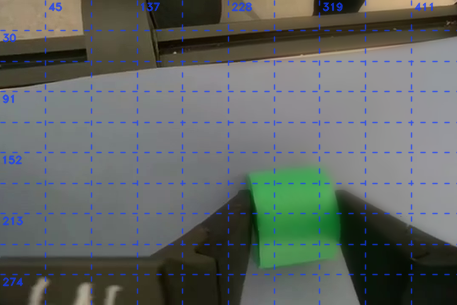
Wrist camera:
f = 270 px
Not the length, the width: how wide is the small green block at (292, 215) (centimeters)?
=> The small green block at (292, 215) measures 3.0 cm across.
